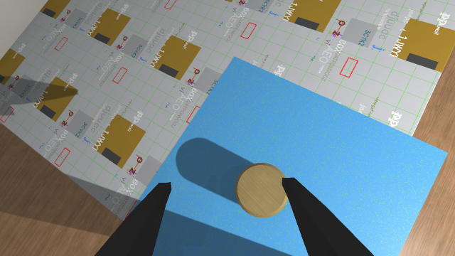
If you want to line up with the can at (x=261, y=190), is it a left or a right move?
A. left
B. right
B.
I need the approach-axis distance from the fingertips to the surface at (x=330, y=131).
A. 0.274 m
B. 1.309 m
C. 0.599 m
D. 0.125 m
A.
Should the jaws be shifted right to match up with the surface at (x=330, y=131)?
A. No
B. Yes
B.
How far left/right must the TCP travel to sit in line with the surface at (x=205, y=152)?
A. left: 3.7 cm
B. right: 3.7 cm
A.
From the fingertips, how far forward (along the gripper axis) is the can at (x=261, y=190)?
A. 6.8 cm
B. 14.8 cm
B.
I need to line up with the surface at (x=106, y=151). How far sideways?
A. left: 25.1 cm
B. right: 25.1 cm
A.
